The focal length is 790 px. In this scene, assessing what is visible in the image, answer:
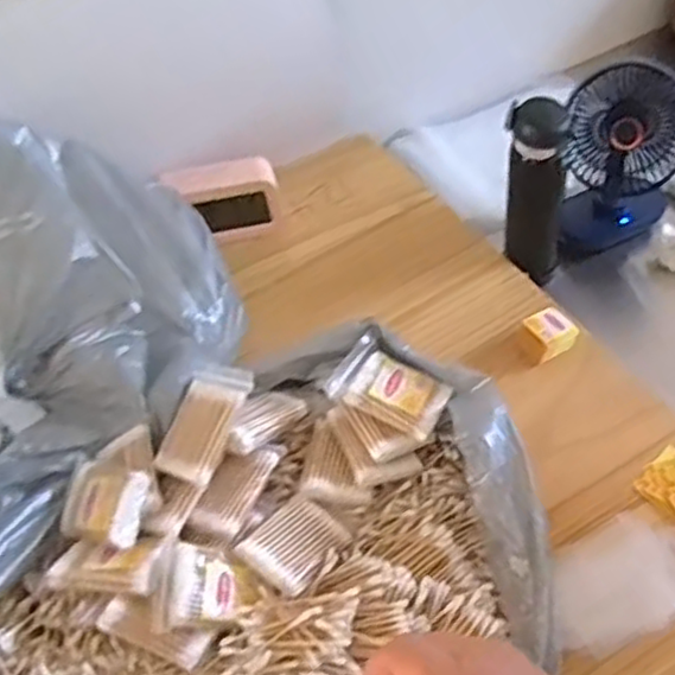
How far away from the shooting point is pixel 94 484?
609mm

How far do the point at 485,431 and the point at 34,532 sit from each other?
339mm

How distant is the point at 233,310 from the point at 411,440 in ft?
0.925

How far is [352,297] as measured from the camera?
3.289 ft

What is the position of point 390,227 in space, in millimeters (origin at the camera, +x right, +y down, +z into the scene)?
(68, -133, 986)

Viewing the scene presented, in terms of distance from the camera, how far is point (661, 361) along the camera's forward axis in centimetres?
107.3

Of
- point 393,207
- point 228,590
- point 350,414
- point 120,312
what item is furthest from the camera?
point 393,207

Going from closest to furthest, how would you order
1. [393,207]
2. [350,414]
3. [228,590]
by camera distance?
[228,590], [350,414], [393,207]

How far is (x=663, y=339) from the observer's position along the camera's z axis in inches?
41.80

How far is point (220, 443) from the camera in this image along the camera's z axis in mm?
600

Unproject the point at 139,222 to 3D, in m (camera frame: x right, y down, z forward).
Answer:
(-0.182, -0.105, 0.796)

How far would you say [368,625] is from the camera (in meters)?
0.547

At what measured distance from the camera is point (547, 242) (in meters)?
0.891

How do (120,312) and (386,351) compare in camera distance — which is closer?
(386,351)

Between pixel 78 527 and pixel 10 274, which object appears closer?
pixel 78 527

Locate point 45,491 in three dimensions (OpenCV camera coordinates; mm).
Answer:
(-216, 118, 620)

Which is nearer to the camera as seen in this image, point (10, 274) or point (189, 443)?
point (189, 443)

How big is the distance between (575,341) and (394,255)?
0.923 feet

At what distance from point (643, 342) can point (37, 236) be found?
2.530ft

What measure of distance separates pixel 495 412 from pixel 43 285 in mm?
406

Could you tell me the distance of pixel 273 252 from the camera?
3.202 ft

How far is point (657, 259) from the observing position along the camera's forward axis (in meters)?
0.952

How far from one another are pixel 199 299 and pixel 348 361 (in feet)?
0.630
